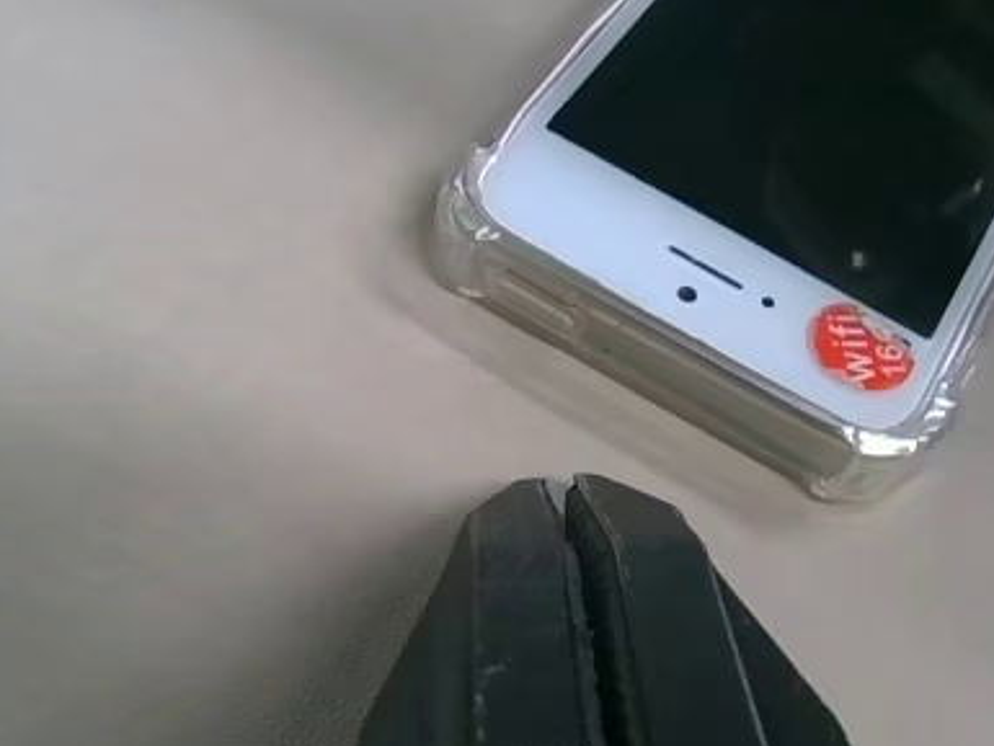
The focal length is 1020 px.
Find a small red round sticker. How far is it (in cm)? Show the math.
Pixel: (858, 344)
Edges: (812, 320), (903, 384)
Span in pixels = √((903 − 812)² + (384 − 320)²) = 111 px
Real span ≈ 1.2 cm
Distance from the camera = focal length × real span / span in pixels = 1020 × 1.2 / 111 = 11.0 cm
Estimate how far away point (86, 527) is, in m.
0.10
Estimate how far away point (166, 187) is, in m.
0.12
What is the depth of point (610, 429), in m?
0.11
